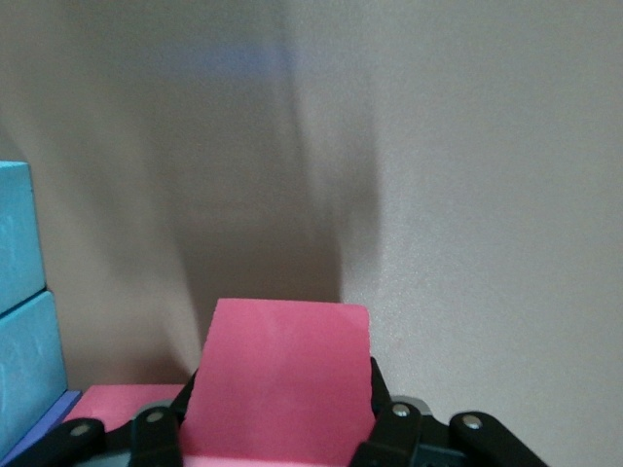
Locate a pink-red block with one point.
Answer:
[276,375]

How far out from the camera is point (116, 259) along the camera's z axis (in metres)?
0.18

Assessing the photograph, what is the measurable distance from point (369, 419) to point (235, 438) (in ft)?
0.13

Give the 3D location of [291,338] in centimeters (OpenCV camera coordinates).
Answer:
(-0.8, 3.6, 13.0)

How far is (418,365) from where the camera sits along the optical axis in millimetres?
203

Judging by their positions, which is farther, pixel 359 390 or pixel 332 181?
pixel 332 181

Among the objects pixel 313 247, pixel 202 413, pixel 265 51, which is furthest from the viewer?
pixel 313 247

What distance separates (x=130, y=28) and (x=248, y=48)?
0.163 feet

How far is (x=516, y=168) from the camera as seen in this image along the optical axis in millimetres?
174

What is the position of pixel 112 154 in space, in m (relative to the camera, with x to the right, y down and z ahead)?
(-0.092, -0.037, 0.171)

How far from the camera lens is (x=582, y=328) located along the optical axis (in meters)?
0.20

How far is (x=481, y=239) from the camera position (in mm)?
183

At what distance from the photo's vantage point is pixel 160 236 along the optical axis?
182 mm

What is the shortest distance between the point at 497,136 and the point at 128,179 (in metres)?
0.17

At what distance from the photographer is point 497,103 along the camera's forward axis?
0.17 meters

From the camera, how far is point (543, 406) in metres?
0.21

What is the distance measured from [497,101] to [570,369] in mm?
151

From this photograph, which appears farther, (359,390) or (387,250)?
(387,250)
